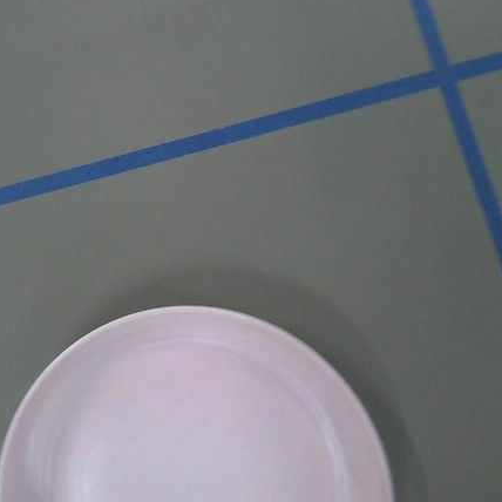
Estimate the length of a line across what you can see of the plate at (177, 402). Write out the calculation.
Actual size: about 17.6 cm
Edge pixels: (21, 404), (360, 404)
Size in the image = 360 - 21 = 339 px
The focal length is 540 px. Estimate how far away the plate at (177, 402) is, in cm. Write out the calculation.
Depth = focal length * actual size / size in the image = 540 * 17.6 / 339 = 28.0 cm
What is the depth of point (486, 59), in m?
0.313
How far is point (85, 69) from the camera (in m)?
0.320
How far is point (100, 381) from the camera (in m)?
0.301
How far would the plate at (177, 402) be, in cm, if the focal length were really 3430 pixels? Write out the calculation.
Depth = focal length * actual size / size in the image = 3430 * 17.6 / 339 = 178.1 cm
